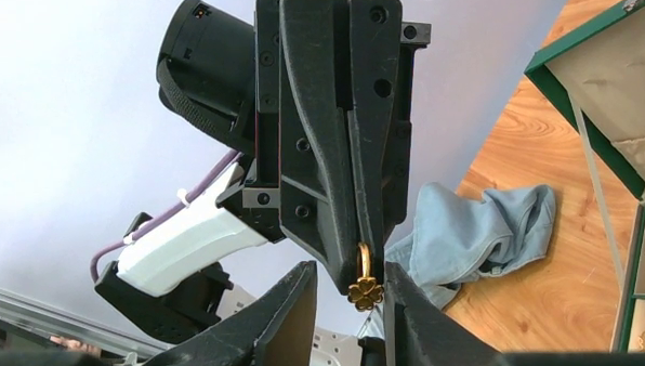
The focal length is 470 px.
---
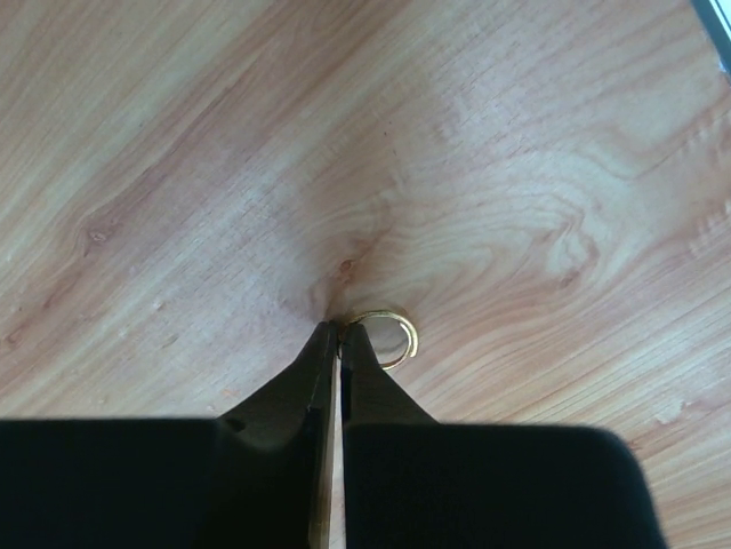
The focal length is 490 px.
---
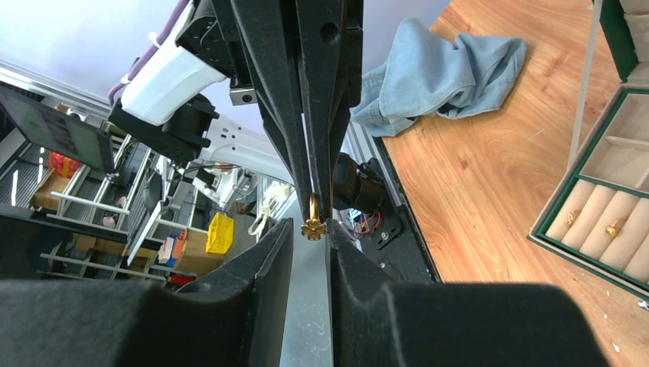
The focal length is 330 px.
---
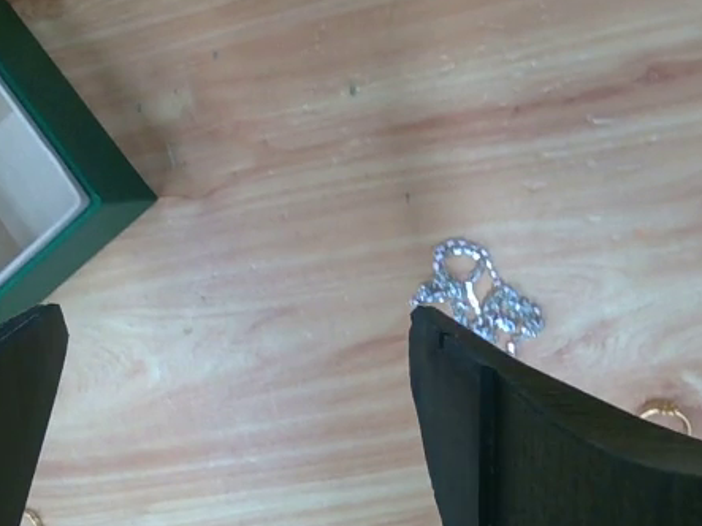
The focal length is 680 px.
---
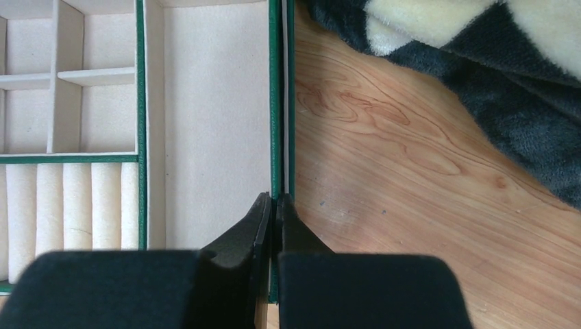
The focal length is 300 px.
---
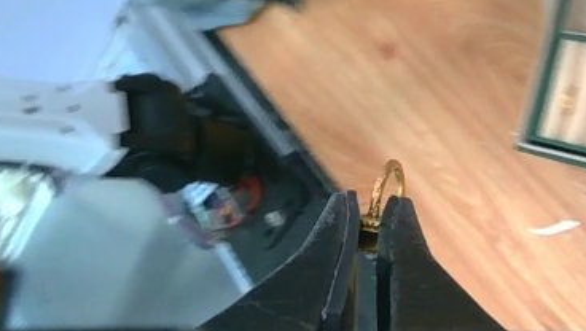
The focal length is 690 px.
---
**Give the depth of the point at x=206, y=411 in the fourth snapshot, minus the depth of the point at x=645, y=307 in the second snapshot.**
186 mm

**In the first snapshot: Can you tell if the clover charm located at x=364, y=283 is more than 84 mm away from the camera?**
yes

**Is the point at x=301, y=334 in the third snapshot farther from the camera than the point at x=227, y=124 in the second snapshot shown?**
yes

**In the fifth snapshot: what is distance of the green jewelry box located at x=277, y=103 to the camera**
135 mm

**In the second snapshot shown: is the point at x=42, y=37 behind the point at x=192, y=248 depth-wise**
no

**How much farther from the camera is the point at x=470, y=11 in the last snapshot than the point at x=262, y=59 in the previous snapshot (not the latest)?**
361 mm

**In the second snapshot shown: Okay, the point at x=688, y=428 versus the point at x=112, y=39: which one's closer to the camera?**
the point at x=112, y=39

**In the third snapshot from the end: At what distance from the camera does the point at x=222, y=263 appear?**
323 mm

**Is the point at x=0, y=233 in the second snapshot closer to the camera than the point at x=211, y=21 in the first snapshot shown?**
yes

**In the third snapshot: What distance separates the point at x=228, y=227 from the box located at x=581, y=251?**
4128 mm

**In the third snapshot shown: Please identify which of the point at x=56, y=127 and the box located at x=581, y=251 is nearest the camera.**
the box located at x=581, y=251

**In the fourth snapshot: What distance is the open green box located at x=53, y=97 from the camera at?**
295 mm

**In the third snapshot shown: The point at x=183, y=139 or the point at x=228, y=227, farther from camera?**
the point at x=228, y=227

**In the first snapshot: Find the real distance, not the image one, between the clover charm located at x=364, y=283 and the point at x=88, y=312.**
843 mm

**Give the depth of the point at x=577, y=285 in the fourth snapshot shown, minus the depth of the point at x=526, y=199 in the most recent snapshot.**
-158 mm

